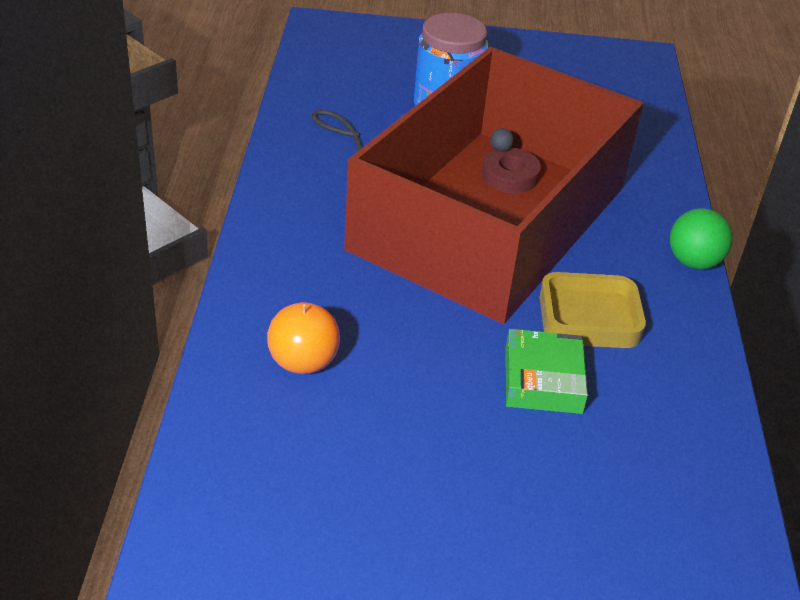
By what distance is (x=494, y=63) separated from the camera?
1.341m

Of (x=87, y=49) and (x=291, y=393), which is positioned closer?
(x=291, y=393)

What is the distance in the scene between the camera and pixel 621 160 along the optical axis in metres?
1.287

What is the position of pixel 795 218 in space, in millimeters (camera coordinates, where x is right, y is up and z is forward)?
(580, 120, 1640)

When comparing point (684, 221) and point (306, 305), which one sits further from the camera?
point (684, 221)

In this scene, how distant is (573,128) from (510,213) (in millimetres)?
137

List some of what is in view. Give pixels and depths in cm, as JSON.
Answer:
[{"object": "ball", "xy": [502, 139], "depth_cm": 132.9}]

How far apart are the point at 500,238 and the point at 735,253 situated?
5.139ft

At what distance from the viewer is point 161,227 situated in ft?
7.912

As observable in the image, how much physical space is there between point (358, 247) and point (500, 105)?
29.6cm

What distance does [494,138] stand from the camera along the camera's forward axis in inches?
52.47

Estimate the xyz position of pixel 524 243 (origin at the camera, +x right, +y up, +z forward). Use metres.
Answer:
(0.122, 0.055, 1.095)

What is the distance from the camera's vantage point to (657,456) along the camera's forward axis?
1.029 metres

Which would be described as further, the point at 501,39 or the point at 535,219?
the point at 501,39

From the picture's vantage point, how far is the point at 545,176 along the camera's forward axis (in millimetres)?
1349

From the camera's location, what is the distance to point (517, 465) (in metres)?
1.010

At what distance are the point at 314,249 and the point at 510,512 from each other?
0.395 m

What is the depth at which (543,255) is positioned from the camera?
1.170 m
